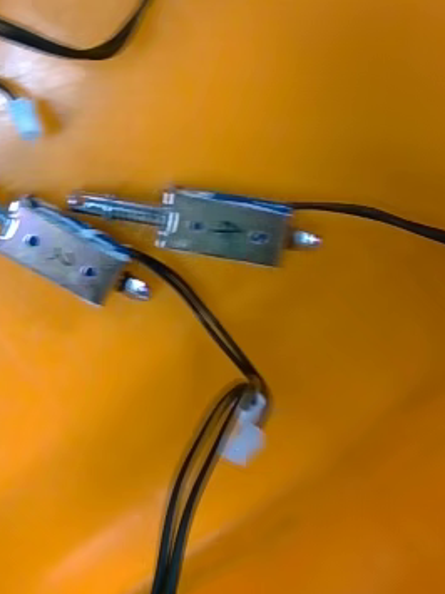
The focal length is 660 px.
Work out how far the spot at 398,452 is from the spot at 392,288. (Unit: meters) About 0.044 m
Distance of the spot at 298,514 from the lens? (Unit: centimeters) About 18.5 cm
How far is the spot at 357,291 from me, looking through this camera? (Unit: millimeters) About 180 mm
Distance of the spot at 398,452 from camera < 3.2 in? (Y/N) N
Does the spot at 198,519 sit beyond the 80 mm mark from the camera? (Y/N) Y
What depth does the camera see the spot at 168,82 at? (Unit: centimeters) About 16.2 cm
